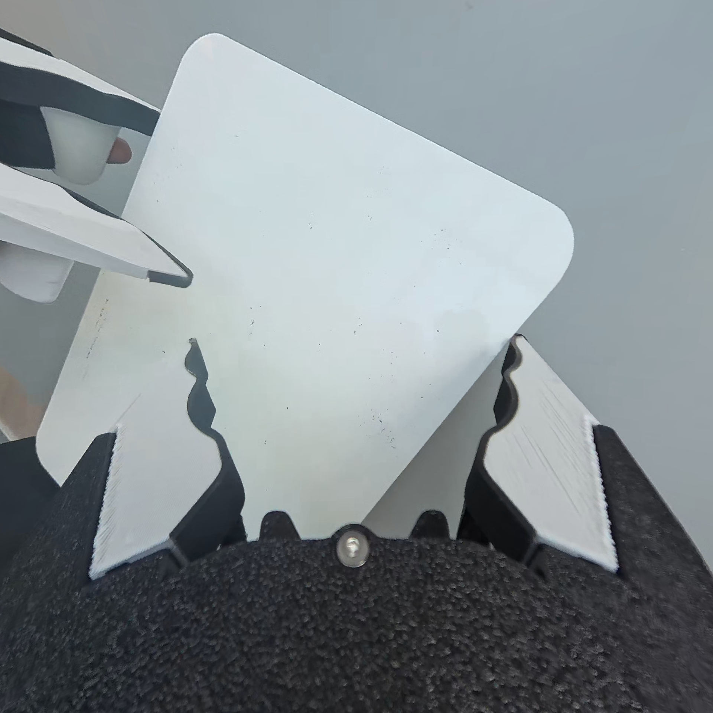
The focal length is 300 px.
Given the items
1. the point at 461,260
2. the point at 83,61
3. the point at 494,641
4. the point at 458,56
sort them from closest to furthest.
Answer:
the point at 494,641 < the point at 461,260 < the point at 458,56 < the point at 83,61

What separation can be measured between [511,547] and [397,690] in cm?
3.7

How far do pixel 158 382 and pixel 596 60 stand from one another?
259 millimetres

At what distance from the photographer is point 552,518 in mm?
60

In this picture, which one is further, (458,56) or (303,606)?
(458,56)

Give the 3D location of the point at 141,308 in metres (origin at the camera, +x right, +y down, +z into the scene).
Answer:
(-0.136, -0.030, 0.190)

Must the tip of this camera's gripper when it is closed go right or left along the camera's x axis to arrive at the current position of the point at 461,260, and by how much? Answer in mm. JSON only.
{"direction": "right", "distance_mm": 45}

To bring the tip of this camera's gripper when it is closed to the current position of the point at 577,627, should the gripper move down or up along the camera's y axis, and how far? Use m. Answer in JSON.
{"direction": "down", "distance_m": 0.054}

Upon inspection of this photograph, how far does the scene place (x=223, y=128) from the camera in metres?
0.16

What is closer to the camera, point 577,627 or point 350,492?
point 577,627

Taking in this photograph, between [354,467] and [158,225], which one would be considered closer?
[354,467]

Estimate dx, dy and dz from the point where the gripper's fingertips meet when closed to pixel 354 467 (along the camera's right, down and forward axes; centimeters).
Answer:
(-0.1, 7.0, -0.2)

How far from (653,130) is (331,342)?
0.643ft

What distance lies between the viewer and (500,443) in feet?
0.25

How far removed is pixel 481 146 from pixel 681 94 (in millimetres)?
92

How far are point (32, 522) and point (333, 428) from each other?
341 millimetres

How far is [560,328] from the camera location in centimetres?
17.2

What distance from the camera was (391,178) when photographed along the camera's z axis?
135mm

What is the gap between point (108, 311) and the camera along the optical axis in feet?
0.65

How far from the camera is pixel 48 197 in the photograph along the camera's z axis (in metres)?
0.11

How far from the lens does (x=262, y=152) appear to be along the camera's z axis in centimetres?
15.4

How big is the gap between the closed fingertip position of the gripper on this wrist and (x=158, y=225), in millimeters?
139

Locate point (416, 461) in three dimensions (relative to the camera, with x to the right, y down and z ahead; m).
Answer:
(0.041, 0.072, 0.204)

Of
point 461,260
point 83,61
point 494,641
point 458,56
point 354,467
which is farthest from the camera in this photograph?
point 83,61

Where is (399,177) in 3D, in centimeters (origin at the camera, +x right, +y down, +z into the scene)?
(1.9, -8.0, 13.4)

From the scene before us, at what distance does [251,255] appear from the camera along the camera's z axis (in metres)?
0.16

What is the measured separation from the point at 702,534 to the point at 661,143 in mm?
204
